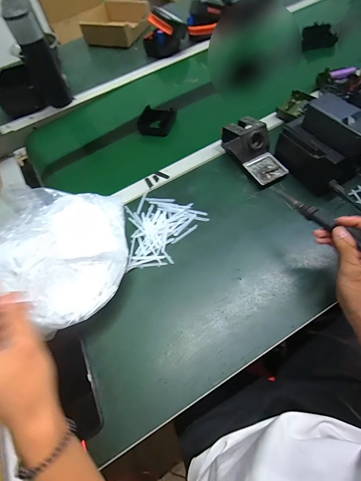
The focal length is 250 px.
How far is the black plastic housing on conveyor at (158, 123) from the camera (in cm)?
68.2
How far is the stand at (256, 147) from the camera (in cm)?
55.9
